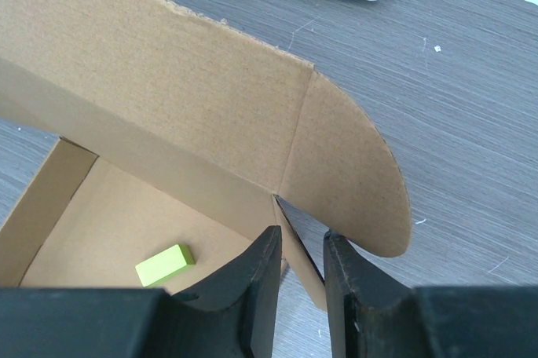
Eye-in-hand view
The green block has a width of 2.8 cm.
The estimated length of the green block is 5.4 cm.
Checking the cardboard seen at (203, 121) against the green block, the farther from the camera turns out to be the green block.
